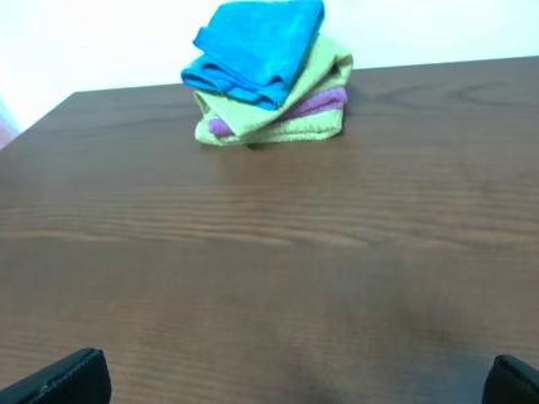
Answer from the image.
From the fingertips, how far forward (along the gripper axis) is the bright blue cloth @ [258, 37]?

Approximately 40.7 cm

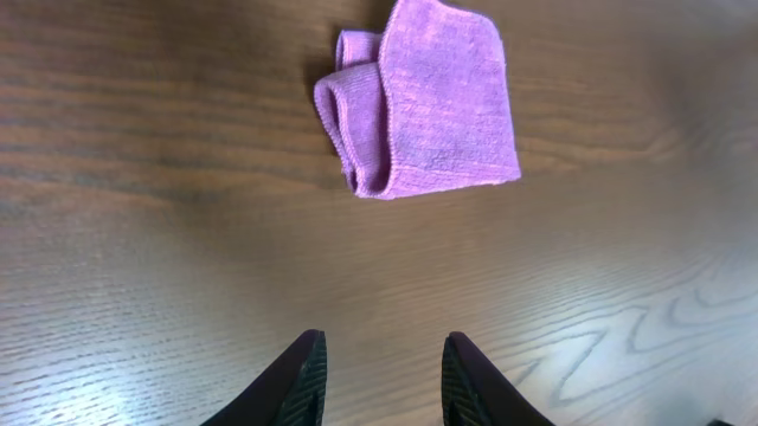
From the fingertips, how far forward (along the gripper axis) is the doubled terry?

Approximately 18.1 cm

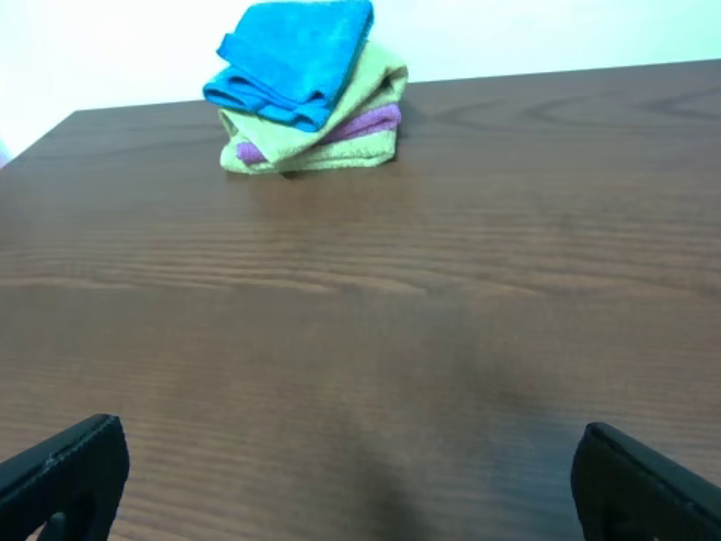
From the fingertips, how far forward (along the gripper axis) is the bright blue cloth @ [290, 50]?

Approximately 40.1 cm

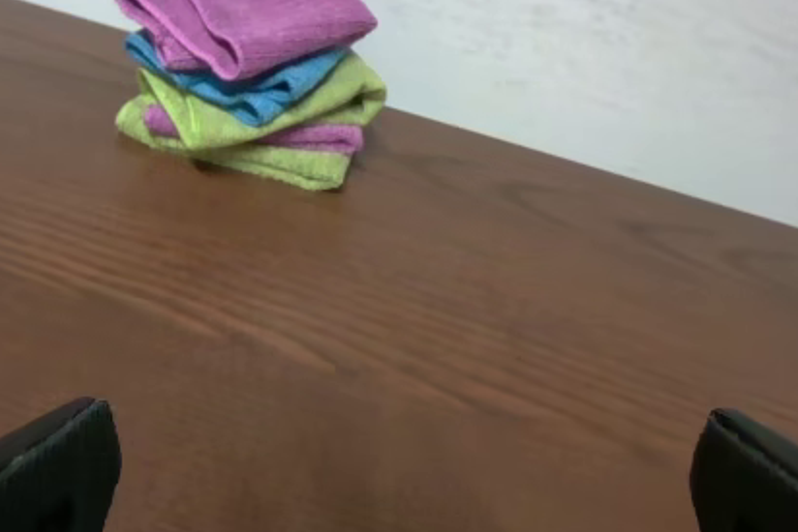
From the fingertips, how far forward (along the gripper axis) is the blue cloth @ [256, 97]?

Approximately 33.7 cm

